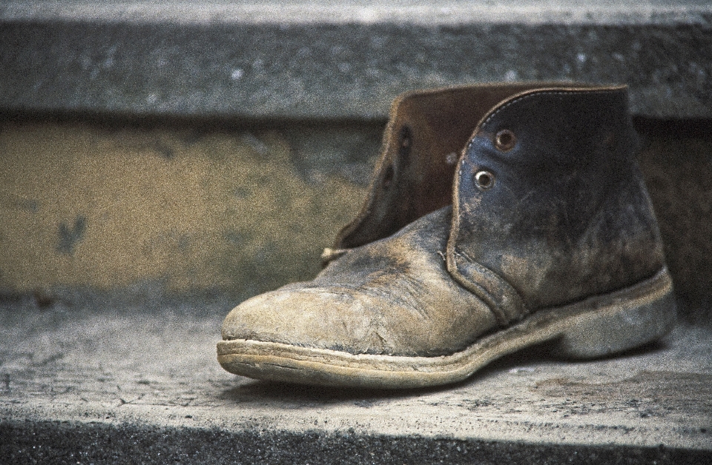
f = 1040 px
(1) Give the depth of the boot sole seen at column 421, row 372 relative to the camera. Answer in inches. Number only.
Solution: 22.8
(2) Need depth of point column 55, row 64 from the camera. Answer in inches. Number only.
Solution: 32.1
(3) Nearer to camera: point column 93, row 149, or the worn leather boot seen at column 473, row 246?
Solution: worn leather boot seen at column 473, row 246
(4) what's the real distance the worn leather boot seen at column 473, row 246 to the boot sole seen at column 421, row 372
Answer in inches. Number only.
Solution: 3.4
